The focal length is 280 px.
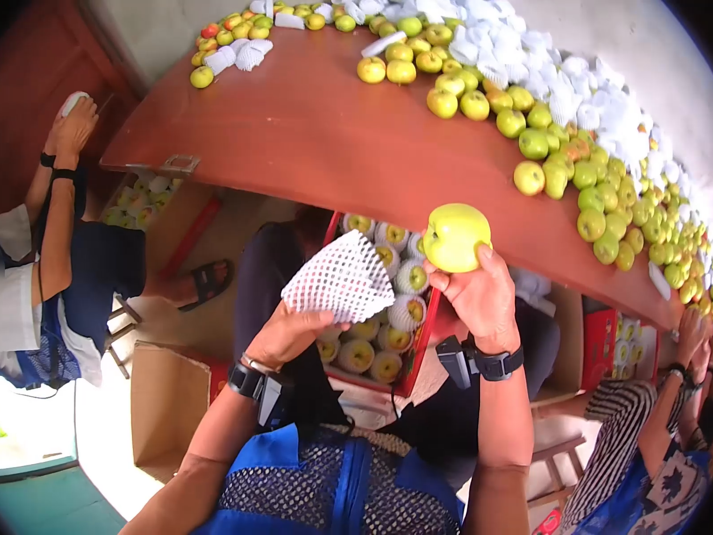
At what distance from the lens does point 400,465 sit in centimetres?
23.7

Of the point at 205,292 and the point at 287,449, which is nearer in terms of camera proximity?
the point at 287,449

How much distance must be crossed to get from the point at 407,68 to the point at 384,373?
676 millimetres

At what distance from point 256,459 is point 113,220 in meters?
0.82

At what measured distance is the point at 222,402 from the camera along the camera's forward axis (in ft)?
0.92

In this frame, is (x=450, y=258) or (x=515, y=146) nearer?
(x=450, y=258)

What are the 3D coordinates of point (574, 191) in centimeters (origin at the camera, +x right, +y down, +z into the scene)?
(47.1, -16.7, 43.6)

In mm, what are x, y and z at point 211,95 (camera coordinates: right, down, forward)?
(-366, -448, 528)

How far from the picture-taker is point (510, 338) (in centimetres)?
25.0

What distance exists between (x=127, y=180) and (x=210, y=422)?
2.799ft

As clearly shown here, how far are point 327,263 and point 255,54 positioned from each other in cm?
65.3

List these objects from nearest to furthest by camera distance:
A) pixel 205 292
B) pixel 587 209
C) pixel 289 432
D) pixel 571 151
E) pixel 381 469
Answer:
1. pixel 381 469
2. pixel 289 432
3. pixel 587 209
4. pixel 571 151
5. pixel 205 292

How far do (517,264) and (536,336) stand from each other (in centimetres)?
13.5

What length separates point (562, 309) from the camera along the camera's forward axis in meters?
0.58

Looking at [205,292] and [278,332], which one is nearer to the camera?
[278,332]

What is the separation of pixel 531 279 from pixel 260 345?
0.73 metres

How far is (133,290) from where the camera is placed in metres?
0.49

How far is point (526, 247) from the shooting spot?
0.41 metres

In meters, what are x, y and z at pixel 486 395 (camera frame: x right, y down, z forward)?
(0.160, 0.153, 0.281)

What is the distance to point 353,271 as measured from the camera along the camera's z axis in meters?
0.28

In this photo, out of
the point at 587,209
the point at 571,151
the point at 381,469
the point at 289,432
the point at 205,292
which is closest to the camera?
the point at 381,469

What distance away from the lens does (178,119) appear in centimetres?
51.1

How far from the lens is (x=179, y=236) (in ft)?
2.29
